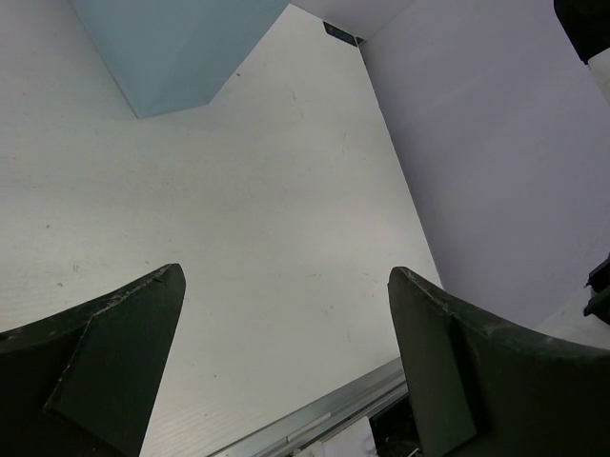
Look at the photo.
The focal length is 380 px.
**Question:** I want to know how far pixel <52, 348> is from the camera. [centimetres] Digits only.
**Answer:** 7.2

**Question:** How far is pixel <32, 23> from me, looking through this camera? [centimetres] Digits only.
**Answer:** 39.3

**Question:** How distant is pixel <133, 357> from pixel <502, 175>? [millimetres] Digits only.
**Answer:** 779

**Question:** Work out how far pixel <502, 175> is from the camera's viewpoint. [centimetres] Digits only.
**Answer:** 72.7

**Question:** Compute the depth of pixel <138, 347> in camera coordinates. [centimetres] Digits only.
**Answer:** 11.0

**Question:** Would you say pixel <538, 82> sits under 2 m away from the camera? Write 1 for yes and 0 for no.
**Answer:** 1

